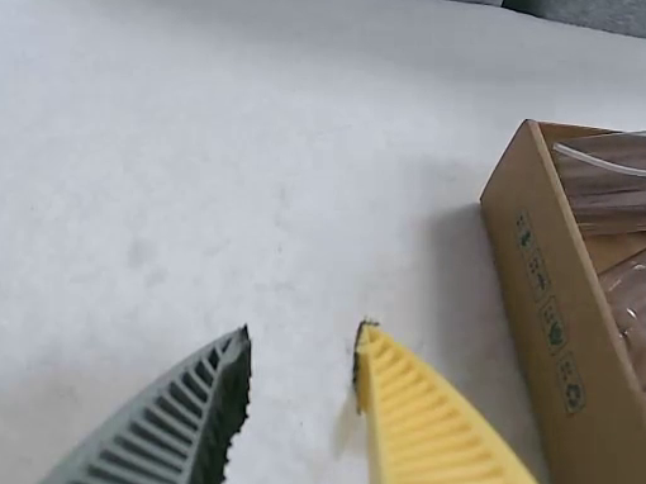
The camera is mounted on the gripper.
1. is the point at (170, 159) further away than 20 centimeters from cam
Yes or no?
yes
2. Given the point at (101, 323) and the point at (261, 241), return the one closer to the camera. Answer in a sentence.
Of the point at (101, 323) and the point at (261, 241), the shallower in depth is the point at (101, 323).
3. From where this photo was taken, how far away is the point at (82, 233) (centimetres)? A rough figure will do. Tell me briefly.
The point at (82, 233) sits 21 centimeters from the camera.
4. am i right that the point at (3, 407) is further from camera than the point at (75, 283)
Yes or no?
no
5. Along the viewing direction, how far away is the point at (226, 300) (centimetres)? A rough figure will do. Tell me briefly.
The depth of the point at (226, 300) is 21 centimeters.
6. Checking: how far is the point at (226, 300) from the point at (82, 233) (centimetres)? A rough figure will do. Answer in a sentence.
The estimated distance from the point at (82, 233) to the point at (226, 300) is 6 centimeters.
